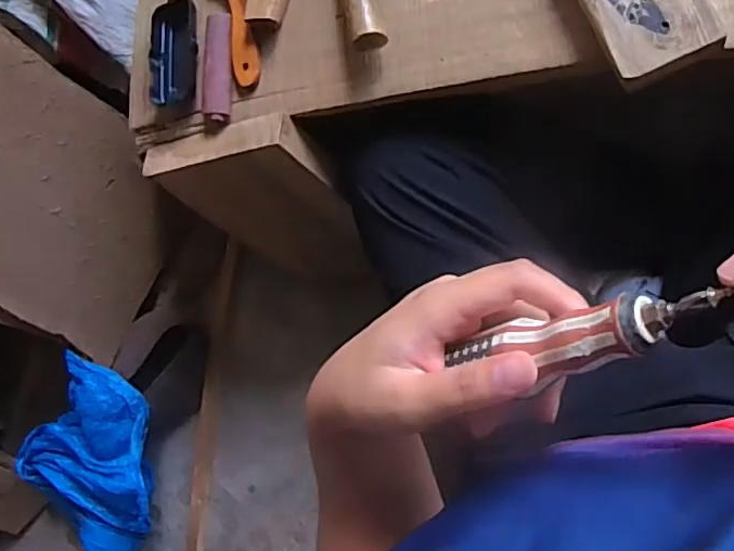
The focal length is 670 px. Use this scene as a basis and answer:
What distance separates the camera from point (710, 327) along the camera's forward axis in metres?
0.529

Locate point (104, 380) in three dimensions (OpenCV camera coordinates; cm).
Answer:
(-39.6, 16.4, 93.8)

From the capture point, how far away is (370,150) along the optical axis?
60.5 centimetres

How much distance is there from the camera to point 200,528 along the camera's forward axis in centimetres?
99.1

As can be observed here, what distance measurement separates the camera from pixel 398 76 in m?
0.563

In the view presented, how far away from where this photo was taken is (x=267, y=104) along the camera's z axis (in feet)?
2.007

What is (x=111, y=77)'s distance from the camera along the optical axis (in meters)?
0.973

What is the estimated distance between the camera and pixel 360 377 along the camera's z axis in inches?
11.94

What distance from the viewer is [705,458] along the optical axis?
275 mm

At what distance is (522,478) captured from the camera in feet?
1.017

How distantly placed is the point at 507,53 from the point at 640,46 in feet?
0.385

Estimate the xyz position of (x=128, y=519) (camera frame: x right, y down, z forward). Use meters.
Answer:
(-0.390, 0.389, 0.963)

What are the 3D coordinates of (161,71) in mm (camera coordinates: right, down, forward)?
(-220, -201, 646)
